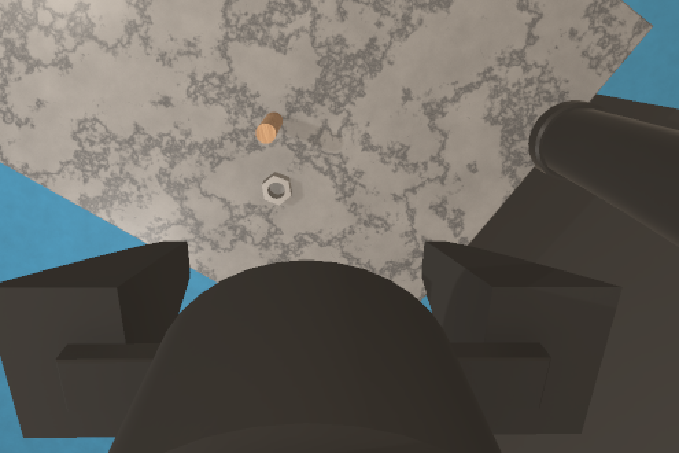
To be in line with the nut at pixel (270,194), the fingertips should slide 4.4 centimeters to the left.
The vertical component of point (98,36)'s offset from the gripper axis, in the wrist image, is 7.4 centimeters up.
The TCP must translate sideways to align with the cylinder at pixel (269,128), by 3.7 centimeters to the left.
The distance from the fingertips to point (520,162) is 44.3 centimeters.
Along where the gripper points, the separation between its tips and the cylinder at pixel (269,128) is 29.3 centimeters.
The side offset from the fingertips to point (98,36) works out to 22.8 centimeters to the left.
